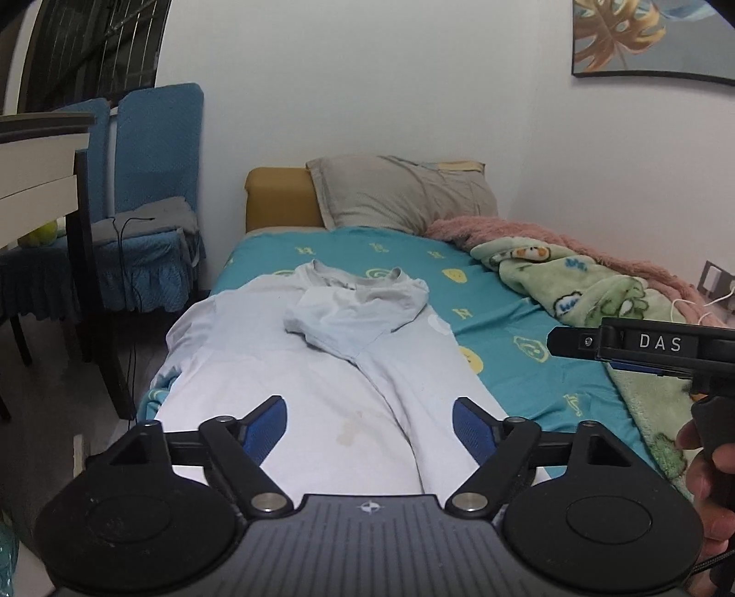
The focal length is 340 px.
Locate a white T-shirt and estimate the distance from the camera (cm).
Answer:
(293, 368), 39.6 cm

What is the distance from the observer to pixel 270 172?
3.531ft

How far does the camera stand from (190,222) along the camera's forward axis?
0.924 meters

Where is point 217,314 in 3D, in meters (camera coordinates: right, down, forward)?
(-0.239, -0.010, 0.494)

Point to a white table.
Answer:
(36, 161)

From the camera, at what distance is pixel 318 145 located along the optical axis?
1.127 meters

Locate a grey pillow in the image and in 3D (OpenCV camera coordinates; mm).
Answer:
(404, 193), at (108, -416, 1065)

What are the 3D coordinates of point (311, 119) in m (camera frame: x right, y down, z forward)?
(-0.218, -0.732, 1.077)

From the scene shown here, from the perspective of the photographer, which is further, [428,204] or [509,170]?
[509,170]

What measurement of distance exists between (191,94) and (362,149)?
0.694 meters

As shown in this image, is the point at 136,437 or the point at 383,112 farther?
the point at 383,112

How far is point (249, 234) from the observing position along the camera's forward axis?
95.7 centimetres

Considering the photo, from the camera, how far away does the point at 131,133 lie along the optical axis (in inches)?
34.75

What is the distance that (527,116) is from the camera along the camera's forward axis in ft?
3.931

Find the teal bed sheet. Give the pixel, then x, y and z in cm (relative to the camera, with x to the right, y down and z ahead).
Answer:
[506,331], at (25.6, 2.0, 62.1)

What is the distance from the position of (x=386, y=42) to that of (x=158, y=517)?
1.436 m

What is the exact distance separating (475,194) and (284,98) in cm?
78.9

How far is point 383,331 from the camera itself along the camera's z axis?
0.496m

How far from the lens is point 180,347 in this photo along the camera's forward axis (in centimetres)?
45.8

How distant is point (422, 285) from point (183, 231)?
71.2 cm

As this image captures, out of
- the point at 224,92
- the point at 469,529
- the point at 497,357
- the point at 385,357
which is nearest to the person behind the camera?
the point at 469,529
